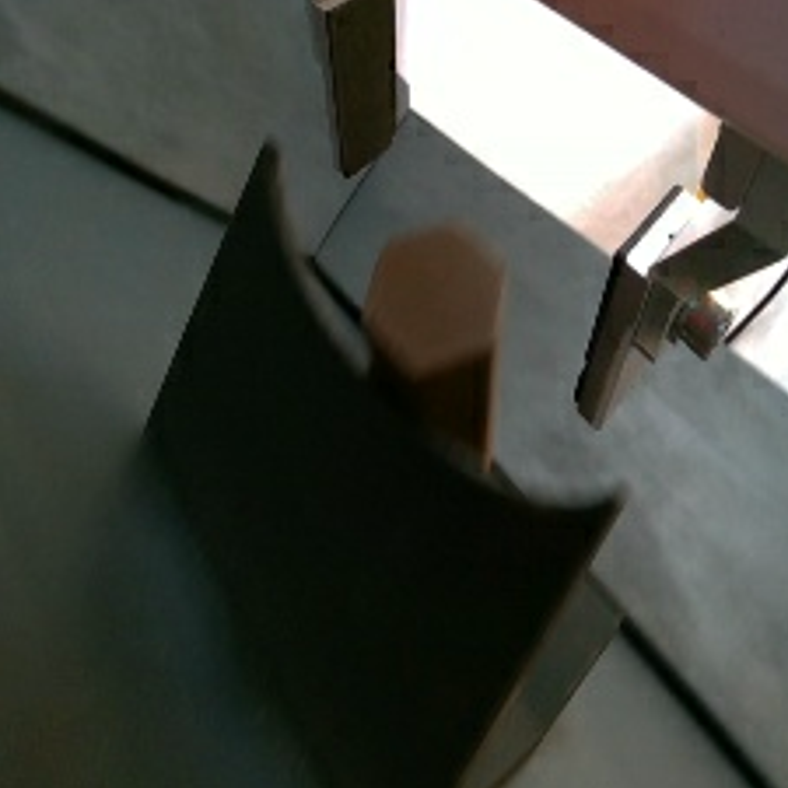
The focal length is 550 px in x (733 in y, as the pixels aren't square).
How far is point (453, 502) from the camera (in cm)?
10.8
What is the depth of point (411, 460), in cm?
11.4
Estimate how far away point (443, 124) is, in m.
0.674
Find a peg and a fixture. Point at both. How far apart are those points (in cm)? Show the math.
Peg: at (446, 327), depth ≈ 11.6 cm
Fixture: at (330, 492), depth ≈ 12.5 cm
Gap across the image ≈ 3.8 cm
Depth gap = 12.5 − 11.6 = 0.9 cm
Total distance = √(gap across the image² + depth gap²) = √(3.8² + 0.9²) = 3.9 cm
